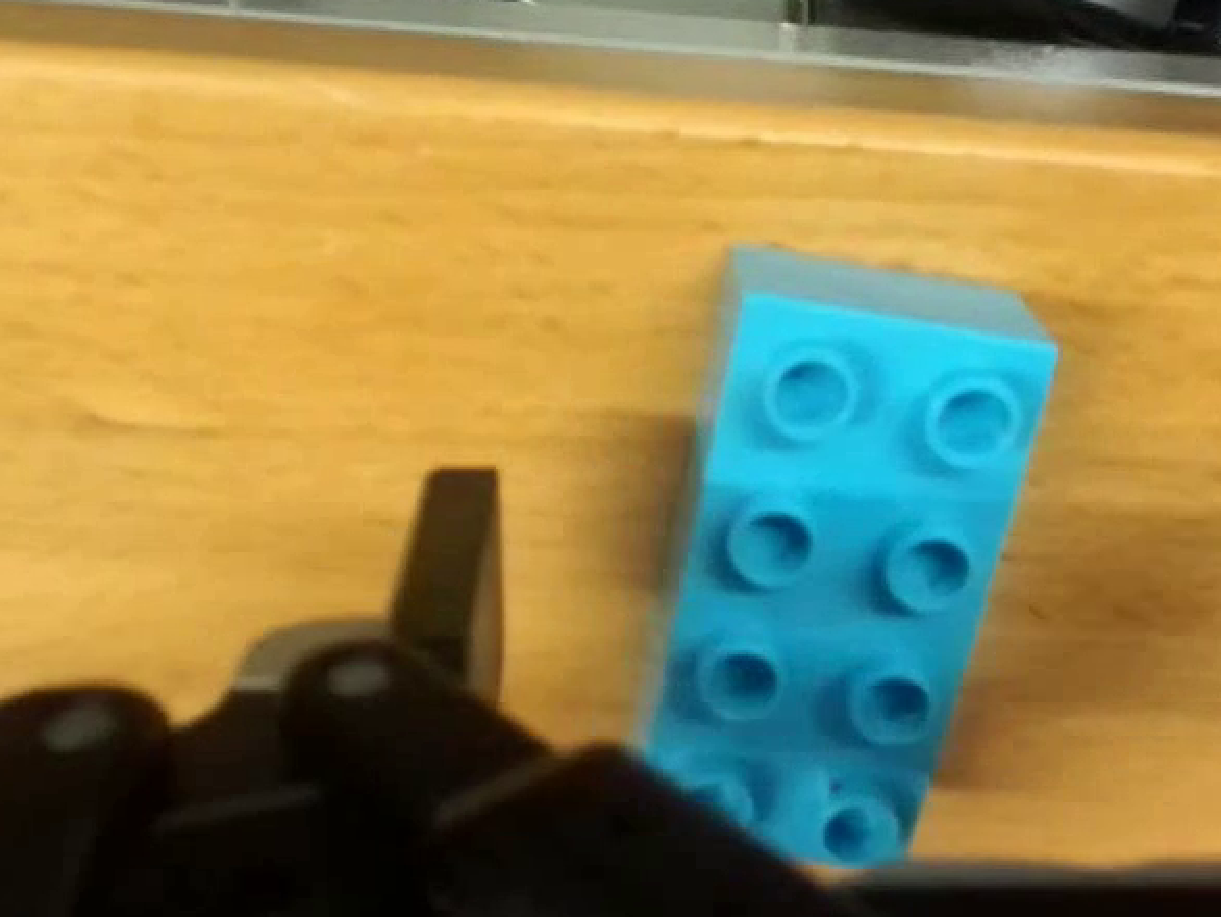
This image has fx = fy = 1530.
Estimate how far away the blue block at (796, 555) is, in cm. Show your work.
Actual span ≈ 3.2 cm
Endpoints: (681, 533), (988, 592)
Span in the image = sqrt((988 - 681)^2 + (592 - 533)^2) = 313 px
Depth = focal length * actual span / span in the image = 1530 * 3.2 / 313 = 15.6 cm
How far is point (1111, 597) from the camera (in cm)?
18.2
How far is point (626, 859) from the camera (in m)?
0.087
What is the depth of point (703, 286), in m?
0.166
